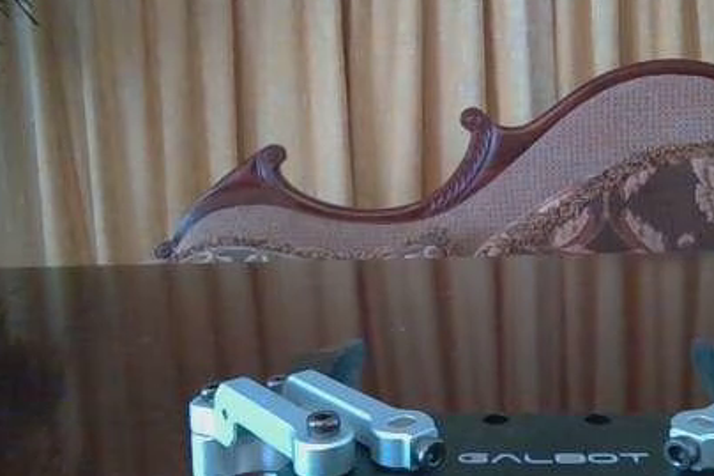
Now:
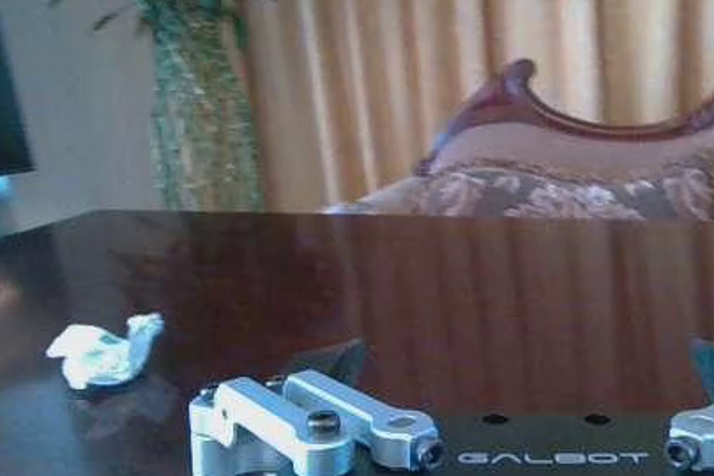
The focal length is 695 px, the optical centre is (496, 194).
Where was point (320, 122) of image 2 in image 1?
[43, 206]
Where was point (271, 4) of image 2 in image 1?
out of view
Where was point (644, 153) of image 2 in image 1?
[387, 233]
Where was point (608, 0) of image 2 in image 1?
[357, 97]
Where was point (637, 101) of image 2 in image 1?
[381, 188]
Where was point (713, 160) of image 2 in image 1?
[447, 238]
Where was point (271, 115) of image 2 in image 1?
out of view
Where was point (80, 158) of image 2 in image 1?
out of view
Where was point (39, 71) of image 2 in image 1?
out of view
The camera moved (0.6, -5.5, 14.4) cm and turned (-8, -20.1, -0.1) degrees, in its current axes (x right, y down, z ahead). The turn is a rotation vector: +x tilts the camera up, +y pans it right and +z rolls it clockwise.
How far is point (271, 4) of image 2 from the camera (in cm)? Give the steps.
In image 1: out of view, so can't triangulate
Depth by eye ≈ 266.7 cm
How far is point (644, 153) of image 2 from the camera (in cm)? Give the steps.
In image 1: (387, 233)
Lens distortion: small
Corrected for the turn = (387, 233) rotated by (8, 20.1, 0.1) degrees = (634, 135)
Shift in y = 135 − 153 = -18 px
Pixels from centre = 135 − 194 = -59 px
Depth = (focal length × move down − pixels from centre × move ahead) / shift = (695 × (-5.5) − (-59) × 14.4) / (-18) = (-3822.5 − (-849.6)) / (-18) = -2972.9 / (-18) = 165.2 cm
